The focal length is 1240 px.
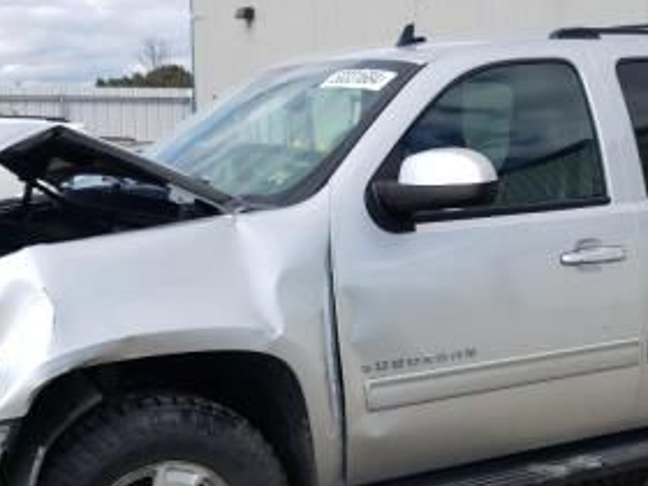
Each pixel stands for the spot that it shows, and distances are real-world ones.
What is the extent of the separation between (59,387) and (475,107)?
1651mm

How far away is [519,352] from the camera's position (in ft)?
13.1

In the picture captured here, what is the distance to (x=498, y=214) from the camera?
402 cm

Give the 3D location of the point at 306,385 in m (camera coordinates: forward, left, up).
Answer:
(3.62, 0.05, -0.42)

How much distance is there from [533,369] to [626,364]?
1.39ft

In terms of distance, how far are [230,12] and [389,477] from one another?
70.8 feet

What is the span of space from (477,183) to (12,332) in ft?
4.45

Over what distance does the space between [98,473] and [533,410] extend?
1495 mm

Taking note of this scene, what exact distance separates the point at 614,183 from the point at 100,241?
179 centimetres

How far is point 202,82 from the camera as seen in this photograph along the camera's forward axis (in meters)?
26.4

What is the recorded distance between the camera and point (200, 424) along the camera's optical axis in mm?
3464

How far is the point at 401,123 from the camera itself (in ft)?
12.9

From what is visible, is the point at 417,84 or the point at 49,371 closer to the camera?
the point at 49,371

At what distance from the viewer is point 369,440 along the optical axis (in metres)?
3.76

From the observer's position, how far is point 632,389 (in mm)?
4283

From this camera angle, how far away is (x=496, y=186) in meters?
3.98

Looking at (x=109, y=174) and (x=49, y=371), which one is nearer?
(x=49, y=371)

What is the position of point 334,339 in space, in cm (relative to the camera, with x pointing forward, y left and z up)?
(367, -3, -28)

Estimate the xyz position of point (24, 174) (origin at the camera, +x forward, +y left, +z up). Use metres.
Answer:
(4.19, 0.97, 0.22)

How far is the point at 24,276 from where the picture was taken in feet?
11.0
